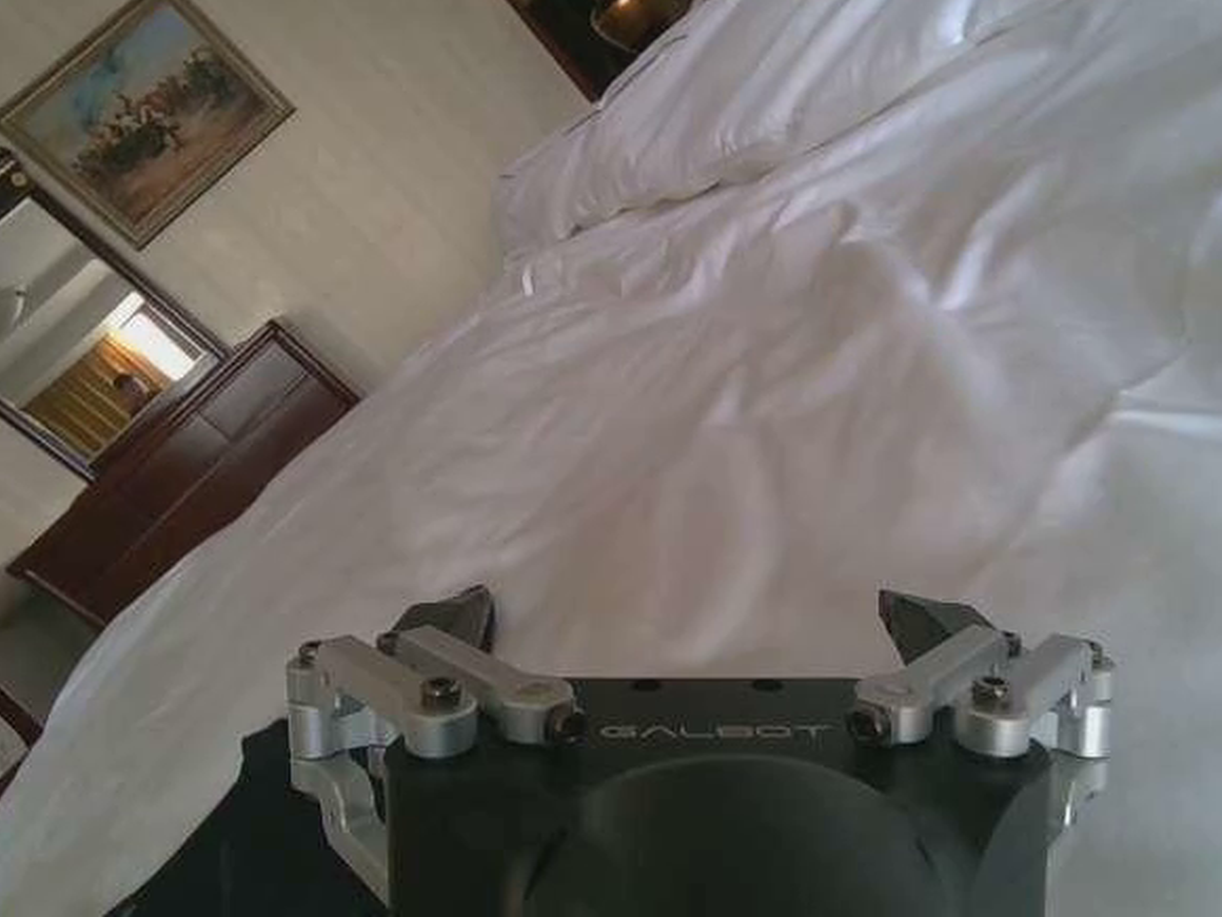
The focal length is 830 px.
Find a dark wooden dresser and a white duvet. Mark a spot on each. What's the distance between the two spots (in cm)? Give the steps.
Dark wooden dresser: pixel (194, 469), depth ≈ 276.9 cm
White duvet: pixel (972, 332), depth ≈ 29.7 cm
Offset in the image plane ≈ 164.6 cm
Depth offset = 276.9 - 29.7 = 247.2 cm
Total distance = √(offset in the image plane² + depth offset²) = √(164.6² + 247.2²) = 297.0 cm
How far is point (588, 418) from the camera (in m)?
0.559
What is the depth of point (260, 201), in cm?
313.3
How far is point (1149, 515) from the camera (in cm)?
20.0
